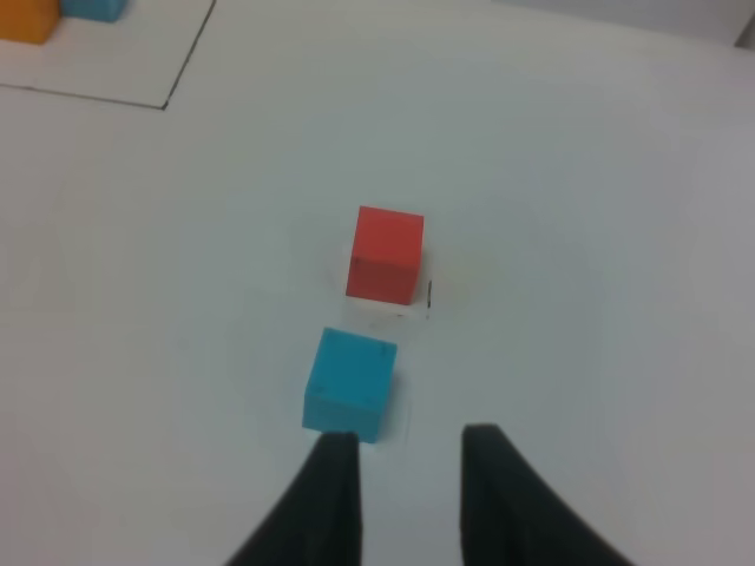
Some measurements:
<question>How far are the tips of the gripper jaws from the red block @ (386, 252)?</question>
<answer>Estimated at 29.1 cm.</answer>
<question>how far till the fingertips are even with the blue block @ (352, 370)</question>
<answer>Approx. 21.9 cm.</answer>
